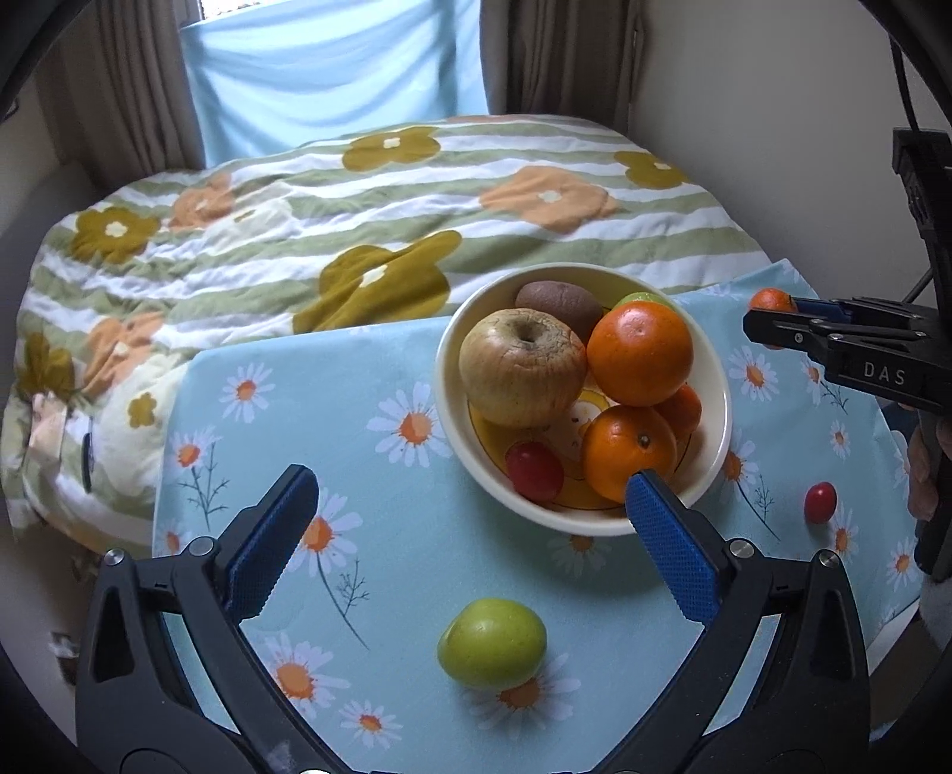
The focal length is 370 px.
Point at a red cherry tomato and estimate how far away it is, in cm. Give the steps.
Location: (534, 471)
Opposite edges: (510, 447), (558, 495)
Apparent size = sqrt((558 - 510)^2 + (495 - 447)^2) = 68 px
Real size: about 3.7 cm
Distance = focal length * real size / apparent size = 370 * 3.7 / 68 = 20.1 cm
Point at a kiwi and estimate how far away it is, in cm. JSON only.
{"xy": [560, 301], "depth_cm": 24.0}
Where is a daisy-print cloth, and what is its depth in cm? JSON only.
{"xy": [357, 429], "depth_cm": 23.4}
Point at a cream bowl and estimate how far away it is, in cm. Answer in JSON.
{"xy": [717, 411], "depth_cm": 20.4}
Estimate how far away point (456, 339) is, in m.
0.23
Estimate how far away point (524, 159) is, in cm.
80.1
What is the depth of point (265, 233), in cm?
66.8
